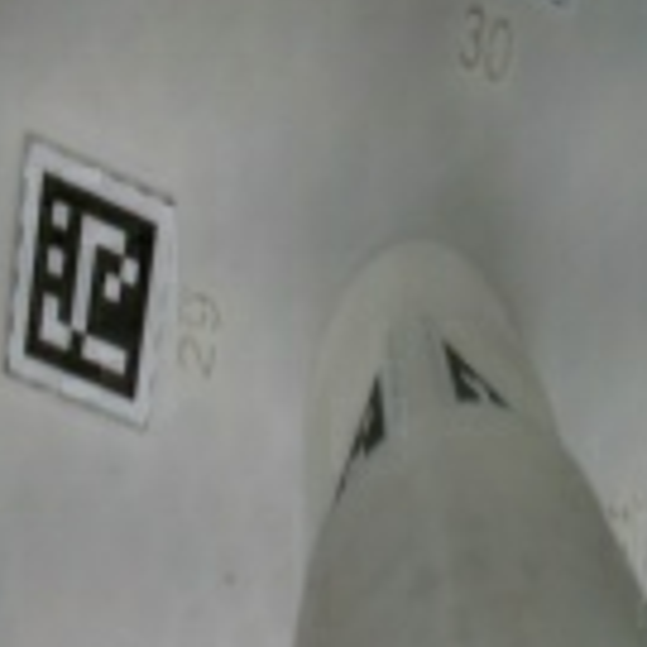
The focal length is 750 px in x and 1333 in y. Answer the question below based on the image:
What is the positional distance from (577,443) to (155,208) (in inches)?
3.30

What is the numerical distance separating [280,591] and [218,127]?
5.2cm

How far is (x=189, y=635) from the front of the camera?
0.152m

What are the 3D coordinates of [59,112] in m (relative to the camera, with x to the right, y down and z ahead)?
(-0.046, -0.021, 0.136)

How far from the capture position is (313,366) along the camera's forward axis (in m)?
0.142

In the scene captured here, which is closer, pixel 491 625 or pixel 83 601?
pixel 491 625

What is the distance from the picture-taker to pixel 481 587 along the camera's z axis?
2.53 inches

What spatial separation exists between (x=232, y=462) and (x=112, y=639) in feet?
0.104

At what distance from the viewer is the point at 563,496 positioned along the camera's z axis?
0.074 m

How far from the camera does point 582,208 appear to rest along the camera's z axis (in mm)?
138

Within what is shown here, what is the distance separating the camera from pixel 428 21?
0.439ft

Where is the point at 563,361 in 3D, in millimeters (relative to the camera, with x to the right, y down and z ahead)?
(46, 4, 143)

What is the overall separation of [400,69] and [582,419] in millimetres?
52

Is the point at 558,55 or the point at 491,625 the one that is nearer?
the point at 491,625

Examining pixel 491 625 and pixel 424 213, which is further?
pixel 424 213

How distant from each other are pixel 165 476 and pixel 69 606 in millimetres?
24

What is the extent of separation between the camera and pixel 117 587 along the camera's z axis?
5.91 inches

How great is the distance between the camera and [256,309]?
14.2 cm

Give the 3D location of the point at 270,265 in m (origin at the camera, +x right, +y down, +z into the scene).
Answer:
(-0.010, -0.006, 0.140)

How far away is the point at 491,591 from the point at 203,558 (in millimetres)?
95

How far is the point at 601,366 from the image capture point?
5.63 inches
